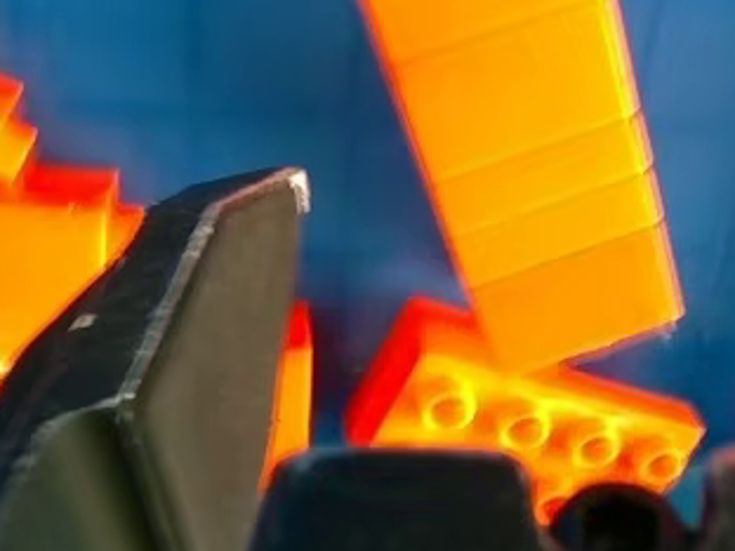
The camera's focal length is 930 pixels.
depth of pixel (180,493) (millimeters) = 72
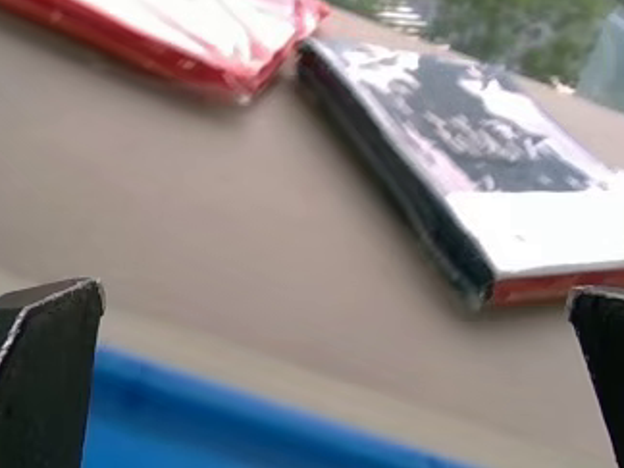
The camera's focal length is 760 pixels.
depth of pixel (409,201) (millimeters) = 398
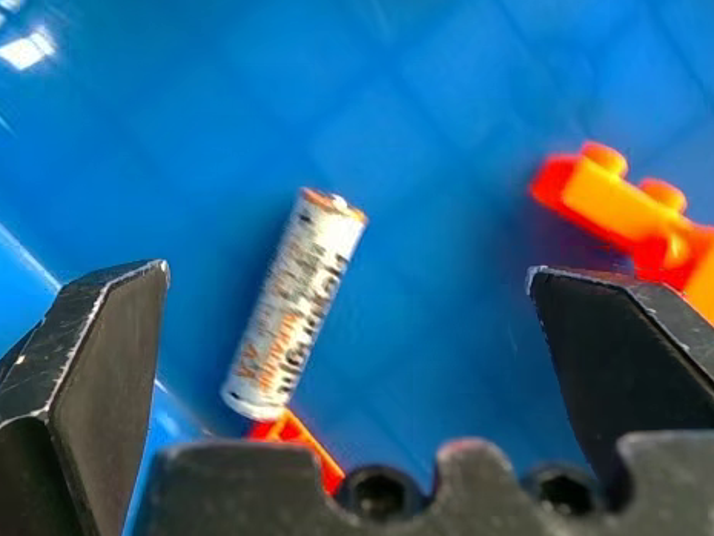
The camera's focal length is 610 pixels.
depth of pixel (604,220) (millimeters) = 127
